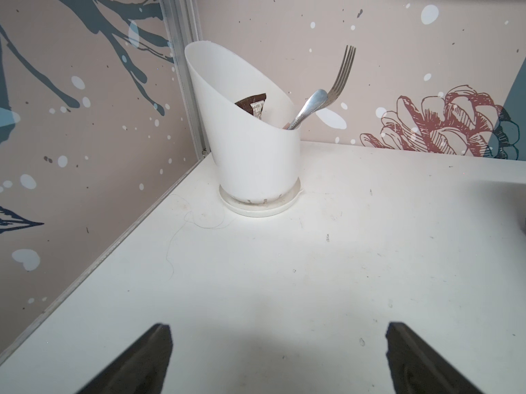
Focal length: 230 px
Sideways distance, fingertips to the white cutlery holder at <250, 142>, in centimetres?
2.9 centimetres to the left
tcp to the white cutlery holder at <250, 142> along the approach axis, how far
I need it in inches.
6.7 inches
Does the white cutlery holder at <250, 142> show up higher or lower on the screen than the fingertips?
higher
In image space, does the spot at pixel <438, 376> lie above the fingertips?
no
